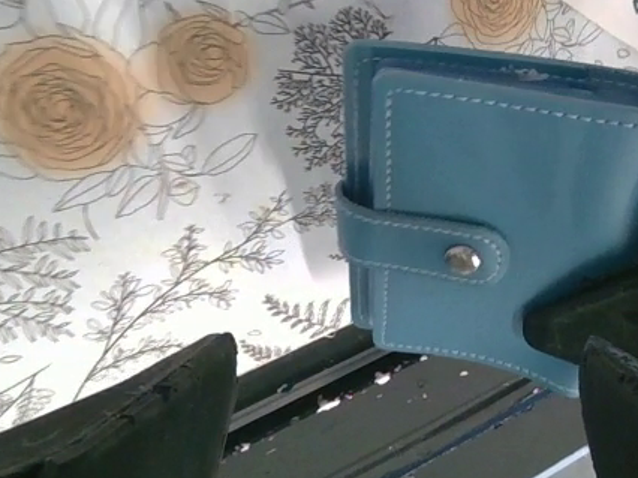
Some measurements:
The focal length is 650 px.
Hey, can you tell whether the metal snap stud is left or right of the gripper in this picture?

right

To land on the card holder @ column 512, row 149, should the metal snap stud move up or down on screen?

up

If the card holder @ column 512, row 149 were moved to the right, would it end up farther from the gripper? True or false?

true

